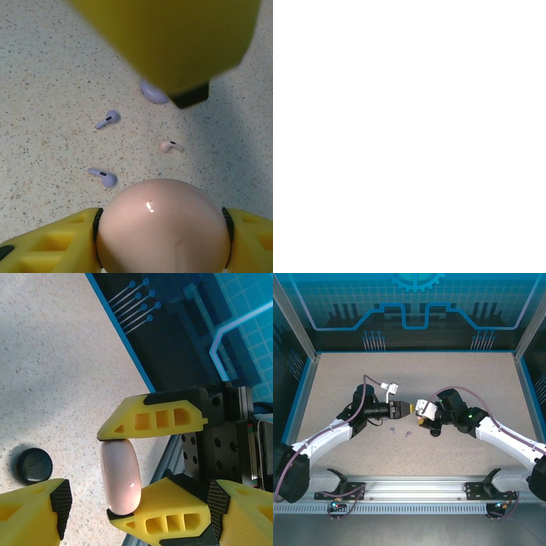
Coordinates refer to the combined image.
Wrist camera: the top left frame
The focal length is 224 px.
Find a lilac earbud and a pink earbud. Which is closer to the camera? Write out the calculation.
Lilac earbud: pixel (104, 178), depth ≈ 25.5 cm
Pink earbud: pixel (171, 146), depth ≈ 29.4 cm
Comparison: 25.5 < 29.4
Answer: lilac earbud
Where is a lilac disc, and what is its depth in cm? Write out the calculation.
Location: (151, 92)
Opposite edges: (140, 85), (165, 103)
Apparent size = √((165 − 140)² + (103 − 85)²) = 31 px
Real size ≈ 4.2 cm
Distance = focal length × real size / apparent size = 224 × 4.2 / 31 = 30.3 cm
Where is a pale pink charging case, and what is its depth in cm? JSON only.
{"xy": [162, 219], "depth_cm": 6.9}
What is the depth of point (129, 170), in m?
0.274
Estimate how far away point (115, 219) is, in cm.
7.3
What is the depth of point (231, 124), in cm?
34.5
